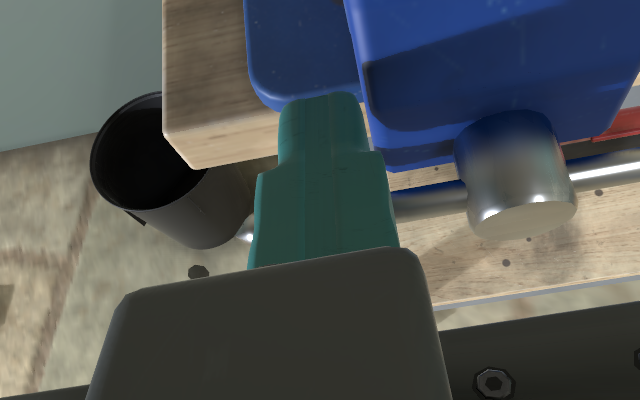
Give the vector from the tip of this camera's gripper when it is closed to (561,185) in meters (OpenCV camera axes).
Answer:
(0.062, 0.012, -0.003)

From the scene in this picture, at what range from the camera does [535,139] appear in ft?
0.52

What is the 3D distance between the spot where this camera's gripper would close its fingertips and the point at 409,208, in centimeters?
3.2

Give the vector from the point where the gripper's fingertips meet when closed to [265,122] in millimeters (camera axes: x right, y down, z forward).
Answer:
(-26, -18, 98)

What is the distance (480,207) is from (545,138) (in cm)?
2.6

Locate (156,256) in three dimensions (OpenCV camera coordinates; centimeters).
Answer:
(-34.8, 12.0, 124.6)

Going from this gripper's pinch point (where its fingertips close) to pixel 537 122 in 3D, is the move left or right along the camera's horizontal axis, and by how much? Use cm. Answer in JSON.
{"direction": "right", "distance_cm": 5.8}

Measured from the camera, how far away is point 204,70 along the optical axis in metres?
0.27

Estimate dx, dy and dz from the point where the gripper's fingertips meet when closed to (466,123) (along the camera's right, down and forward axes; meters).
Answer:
(0.041, -0.006, 0.013)

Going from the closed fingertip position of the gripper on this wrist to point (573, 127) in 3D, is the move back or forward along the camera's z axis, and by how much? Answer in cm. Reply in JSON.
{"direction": "forward", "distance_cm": 2.3}

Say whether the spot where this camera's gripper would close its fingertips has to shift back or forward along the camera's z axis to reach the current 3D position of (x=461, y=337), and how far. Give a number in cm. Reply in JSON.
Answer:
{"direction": "back", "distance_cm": 8.5}

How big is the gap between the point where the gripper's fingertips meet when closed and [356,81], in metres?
0.08

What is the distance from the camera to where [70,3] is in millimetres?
1033

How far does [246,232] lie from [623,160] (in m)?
0.11

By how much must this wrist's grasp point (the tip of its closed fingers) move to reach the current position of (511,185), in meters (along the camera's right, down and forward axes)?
(0.048, 0.012, -0.003)

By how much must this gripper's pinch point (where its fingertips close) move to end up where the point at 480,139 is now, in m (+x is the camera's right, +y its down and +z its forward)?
(0.043, -0.001, 0.006)

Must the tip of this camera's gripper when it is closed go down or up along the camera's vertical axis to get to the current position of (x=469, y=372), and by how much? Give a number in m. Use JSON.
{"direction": "down", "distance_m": 0.036}

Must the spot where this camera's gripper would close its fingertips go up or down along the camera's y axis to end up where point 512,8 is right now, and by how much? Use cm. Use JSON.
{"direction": "up", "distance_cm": 3.0}

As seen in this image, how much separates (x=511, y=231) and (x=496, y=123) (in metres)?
0.03

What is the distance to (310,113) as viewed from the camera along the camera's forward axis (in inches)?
5.60
